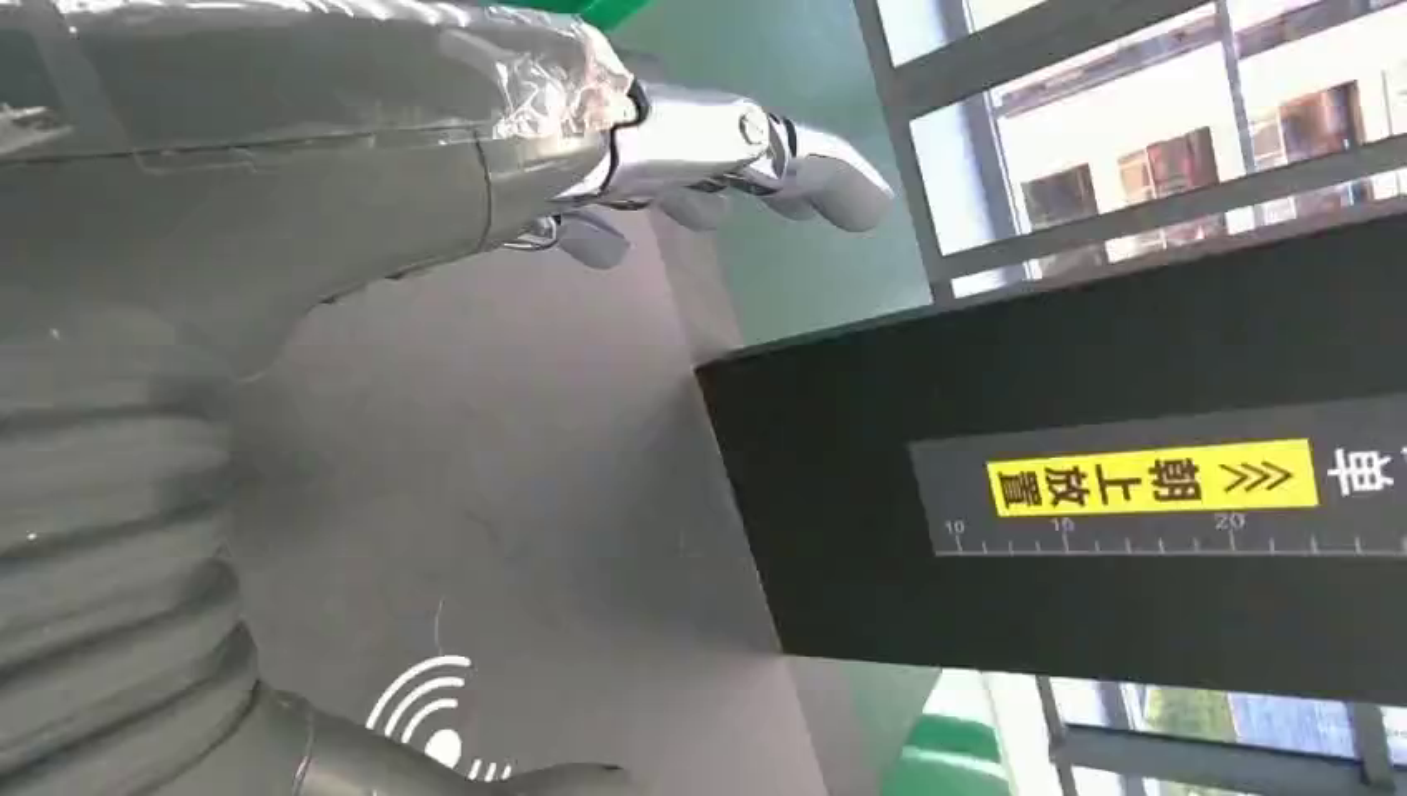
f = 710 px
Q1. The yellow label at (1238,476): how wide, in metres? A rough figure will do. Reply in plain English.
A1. Side to side, the width of the yellow label at (1238,476) is about 0.02 m.

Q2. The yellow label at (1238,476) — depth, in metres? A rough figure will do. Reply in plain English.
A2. The picture puts the yellow label at (1238,476) at a depth of 0.19 m.

